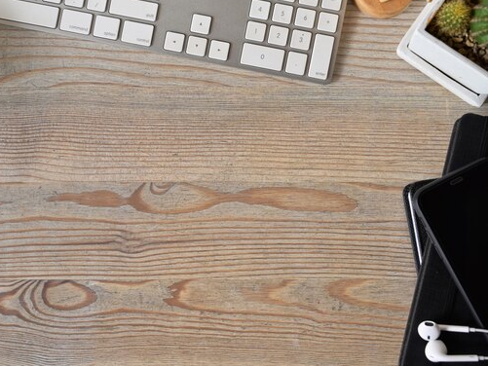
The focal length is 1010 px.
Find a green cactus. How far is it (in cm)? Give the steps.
Location: (454, 17)
Opposite edges: (443, 33), (464, 0)
Size in the image = √((464 − 443)² + (33 − 0)²) = 39 px
Physical size ≈ 3.1 cm
Depth = focal length × physical size / size in the image = 1010 × 3.1 / 39 = 80.3 cm
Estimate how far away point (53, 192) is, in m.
0.862
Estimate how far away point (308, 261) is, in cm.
84.4
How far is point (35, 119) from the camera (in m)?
0.868
